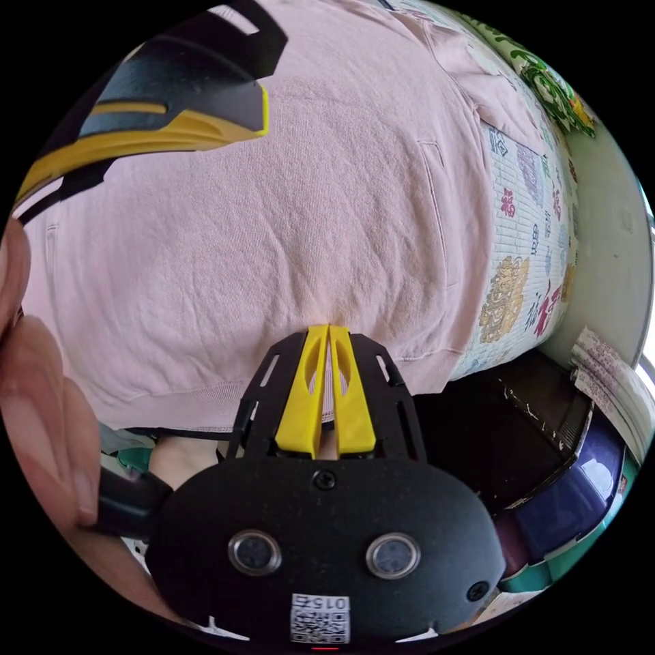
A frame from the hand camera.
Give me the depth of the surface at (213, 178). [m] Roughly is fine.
0.09 metres
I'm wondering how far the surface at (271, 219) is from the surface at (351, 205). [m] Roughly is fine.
0.06 metres
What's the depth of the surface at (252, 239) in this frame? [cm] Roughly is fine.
11 centimetres
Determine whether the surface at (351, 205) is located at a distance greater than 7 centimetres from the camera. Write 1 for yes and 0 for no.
1
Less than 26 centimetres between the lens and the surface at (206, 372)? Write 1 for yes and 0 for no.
1
